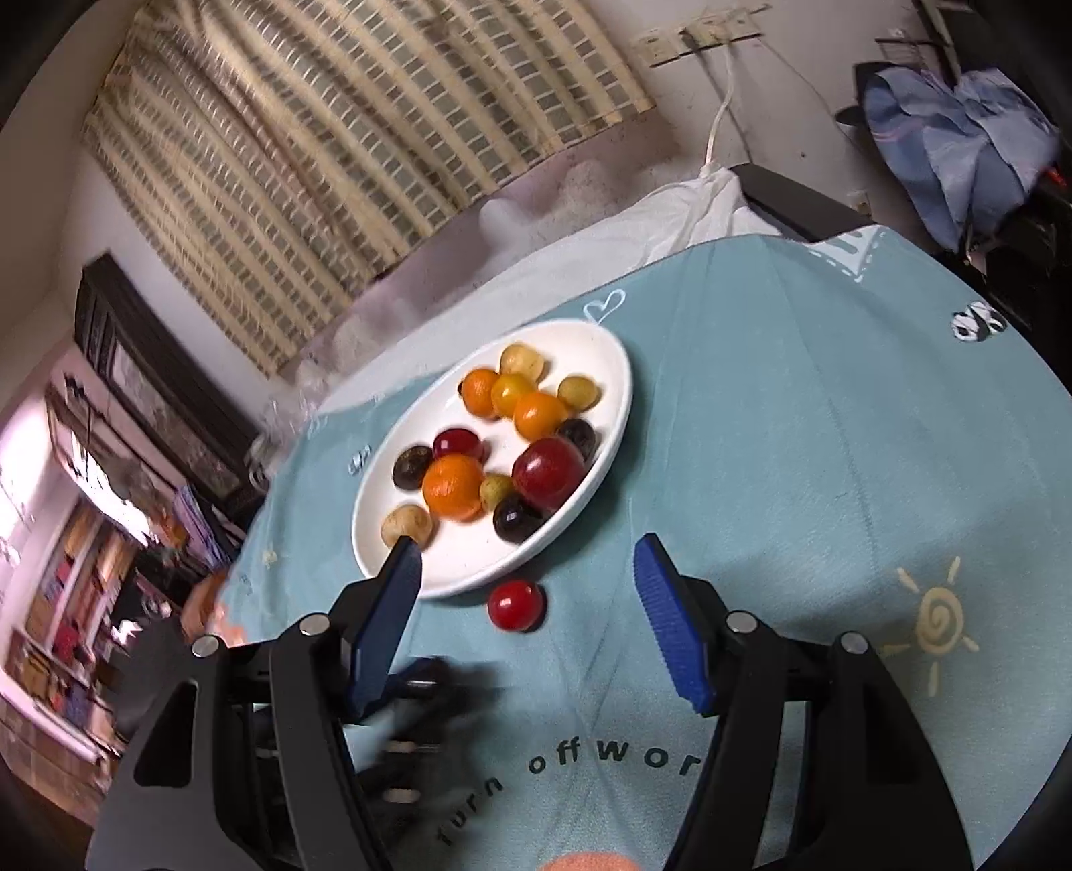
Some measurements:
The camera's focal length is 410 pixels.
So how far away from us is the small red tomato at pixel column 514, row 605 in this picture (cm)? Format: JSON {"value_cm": 20}
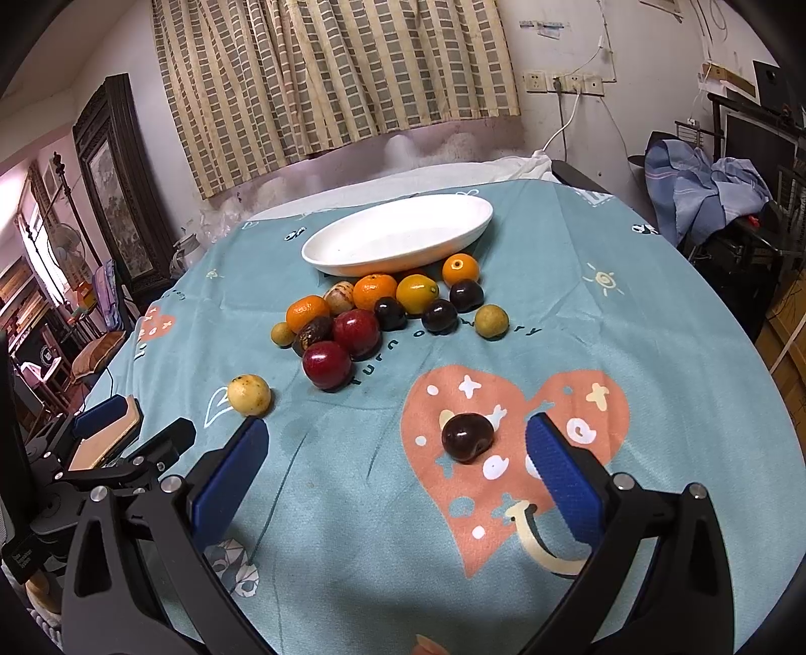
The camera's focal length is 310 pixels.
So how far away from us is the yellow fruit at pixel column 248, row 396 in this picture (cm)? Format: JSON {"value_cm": 23}
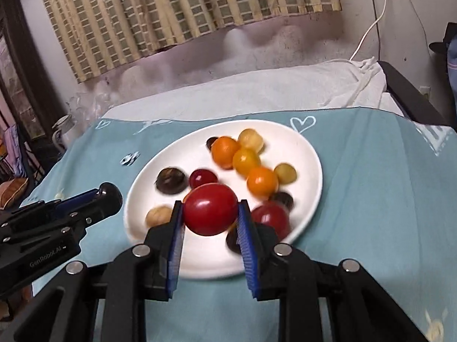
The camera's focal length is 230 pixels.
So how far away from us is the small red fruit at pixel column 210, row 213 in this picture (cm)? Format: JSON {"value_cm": 11}
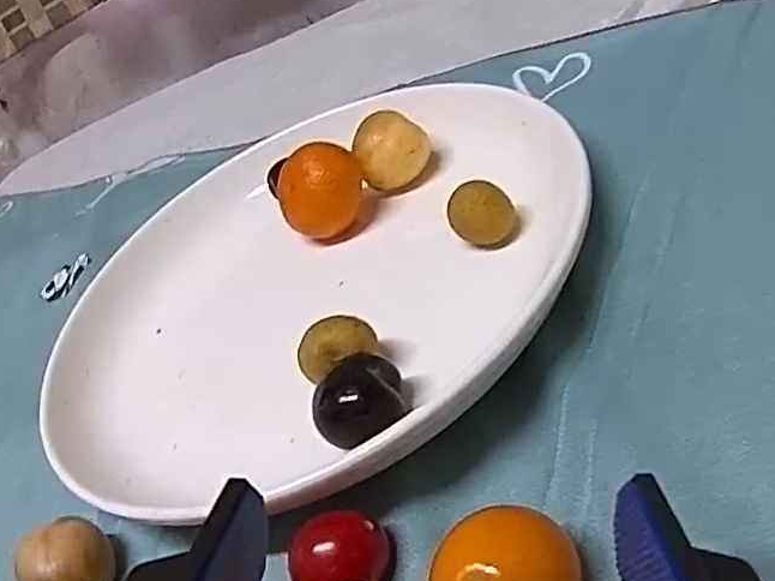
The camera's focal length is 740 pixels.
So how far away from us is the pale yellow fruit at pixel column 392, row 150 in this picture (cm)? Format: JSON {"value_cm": 34}
